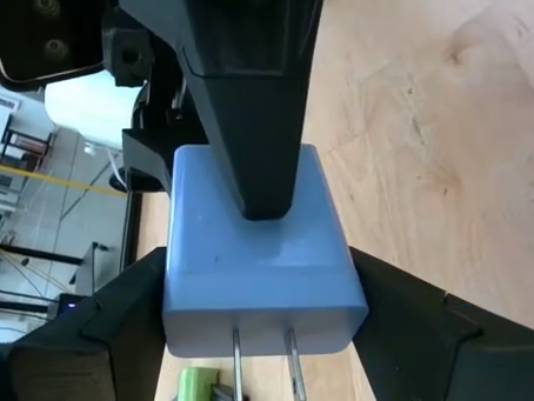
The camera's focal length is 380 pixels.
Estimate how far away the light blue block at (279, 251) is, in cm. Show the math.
Actual span ≈ 4.1 cm
Endpoints: (167, 251), (348, 251)
Span in the image = 348 − 167 = 181 px
Depth = focal length × actual span / span in the image = 380 × 4.1 / 181 = 8.6 cm
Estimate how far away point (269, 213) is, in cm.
8.3
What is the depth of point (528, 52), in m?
0.197
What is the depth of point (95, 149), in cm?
51.5
